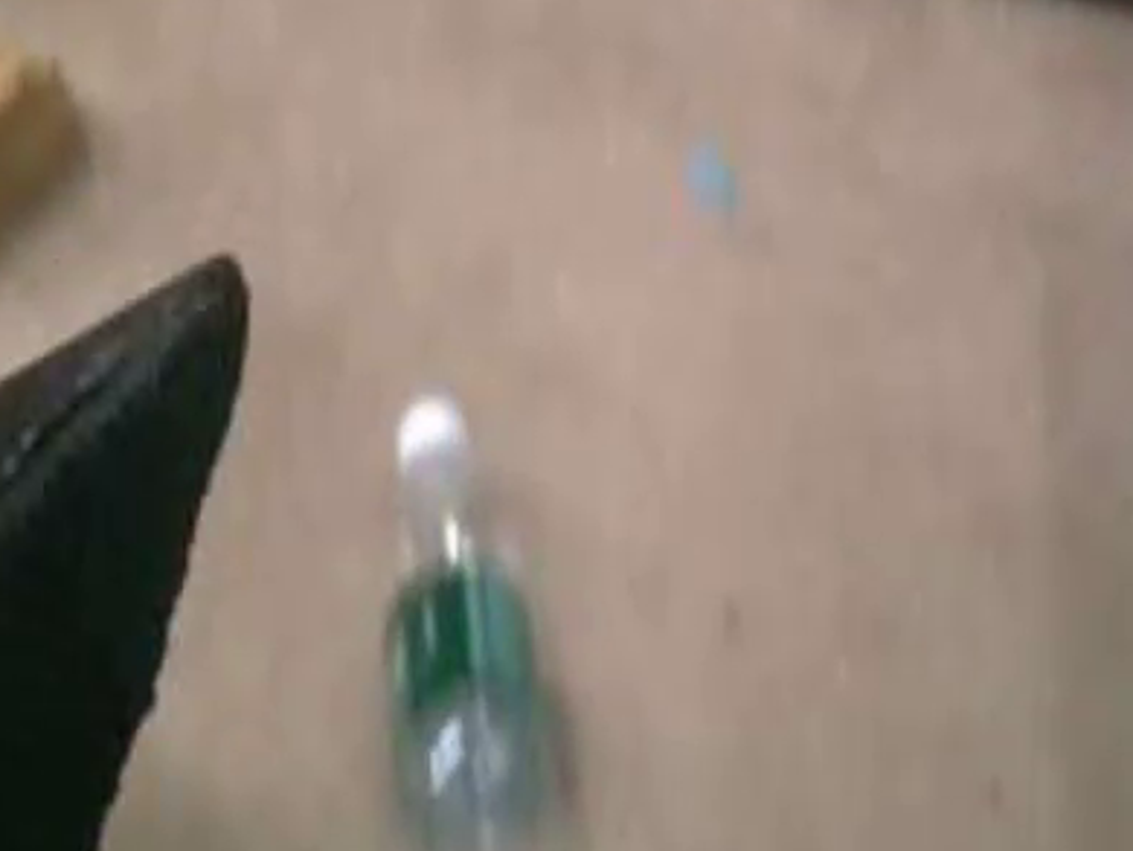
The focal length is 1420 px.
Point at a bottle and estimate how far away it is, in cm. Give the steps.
Location: (474, 718)
Endpoints: (386, 657), (537, 642)
Size in the image = sqrt((537 - 386)^2 + (657 - 642)^2) = 152 px
Actual size ≈ 5.7 cm
Depth = focal length * actual size / size in the image = 1420 * 5.7 / 152 = 53.2 cm
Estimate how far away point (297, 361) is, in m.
0.696
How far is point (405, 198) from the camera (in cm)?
78.6
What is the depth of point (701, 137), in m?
0.859
